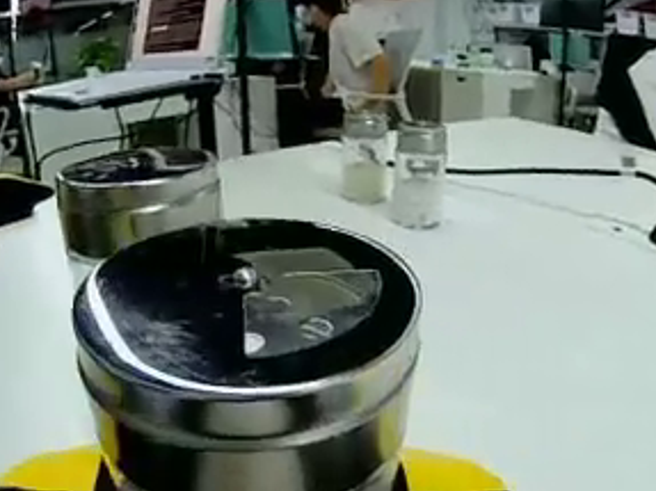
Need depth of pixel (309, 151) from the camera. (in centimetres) 72.1 cm
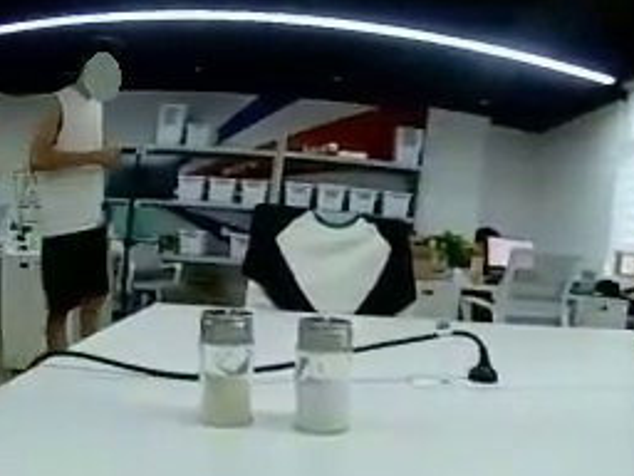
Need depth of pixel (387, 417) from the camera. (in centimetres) 44.6 cm
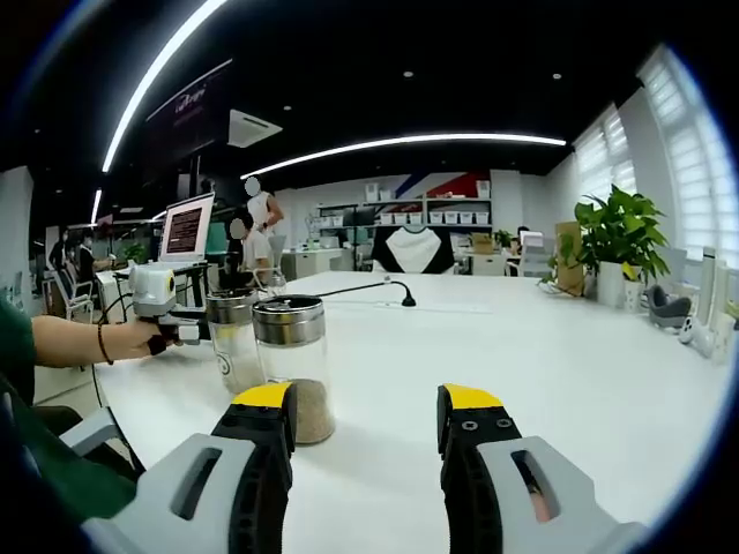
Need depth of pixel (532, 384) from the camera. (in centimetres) 22.1 cm
